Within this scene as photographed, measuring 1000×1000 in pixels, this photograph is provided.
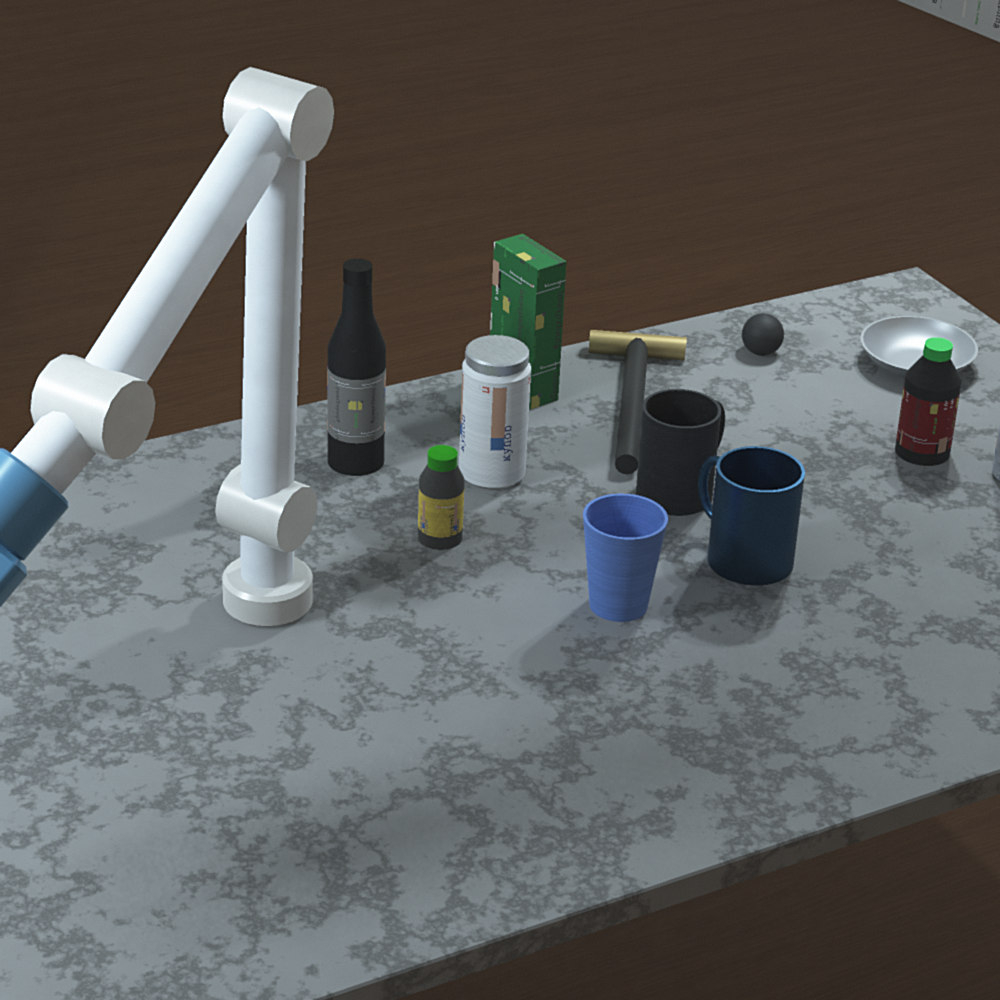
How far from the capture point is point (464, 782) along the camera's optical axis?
2.160 meters

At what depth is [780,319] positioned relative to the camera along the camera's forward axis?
9.583ft

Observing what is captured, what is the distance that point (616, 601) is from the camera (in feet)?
7.749

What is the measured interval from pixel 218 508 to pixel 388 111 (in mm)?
2867

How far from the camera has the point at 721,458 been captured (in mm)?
2433

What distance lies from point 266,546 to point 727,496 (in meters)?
0.451

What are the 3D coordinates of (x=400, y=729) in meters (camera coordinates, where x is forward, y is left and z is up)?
(2.221, 0.089, -0.206)

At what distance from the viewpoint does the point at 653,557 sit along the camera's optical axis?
92.23 inches

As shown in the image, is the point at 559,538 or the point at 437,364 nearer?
the point at 559,538

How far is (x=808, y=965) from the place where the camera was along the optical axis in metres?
2.950

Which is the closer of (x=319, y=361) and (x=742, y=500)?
(x=742, y=500)

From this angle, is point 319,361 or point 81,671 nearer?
point 81,671

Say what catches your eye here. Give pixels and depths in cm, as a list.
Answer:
- jar [494, 412]: 251.7 cm
- cup [622, 553]: 232.4 cm

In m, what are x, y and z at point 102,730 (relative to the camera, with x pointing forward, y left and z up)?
(2.203, 0.354, -0.206)

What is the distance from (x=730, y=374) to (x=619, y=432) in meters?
0.219

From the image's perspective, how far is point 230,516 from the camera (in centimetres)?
230.6

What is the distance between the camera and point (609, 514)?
238.5 cm

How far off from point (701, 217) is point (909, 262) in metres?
0.407
